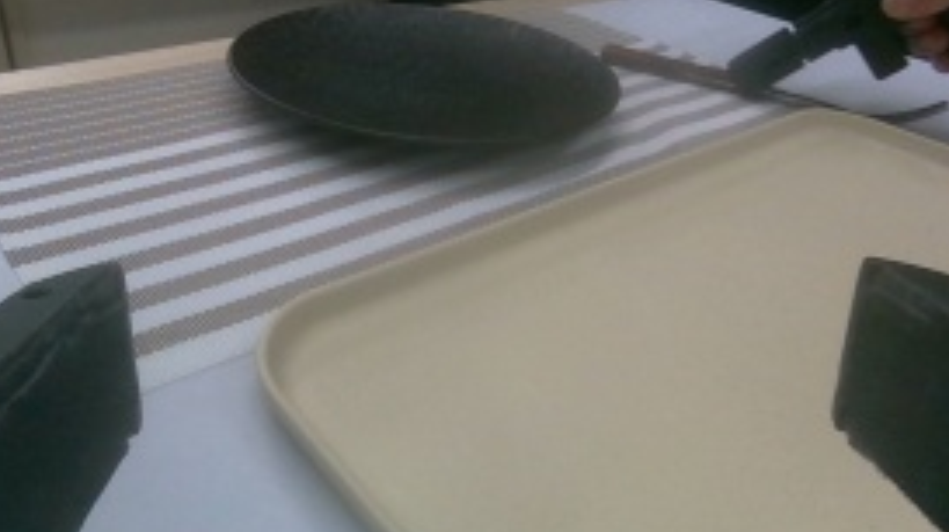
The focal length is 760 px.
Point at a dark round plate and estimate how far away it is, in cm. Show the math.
Position in the image: (422, 74)
Edge pixels: (234, 73), (610, 73)
Span in pixels = 610 − 234 = 376 px
True span ≈ 20.1 cm
Depth = focal length × true span ÷ span in pixels = 760 × 20.1 ÷ 376 = 40.6 cm
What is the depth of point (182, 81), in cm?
41.0
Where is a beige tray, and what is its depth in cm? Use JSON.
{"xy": [550, 391], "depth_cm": 22.4}
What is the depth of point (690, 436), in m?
0.213
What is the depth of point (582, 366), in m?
0.235
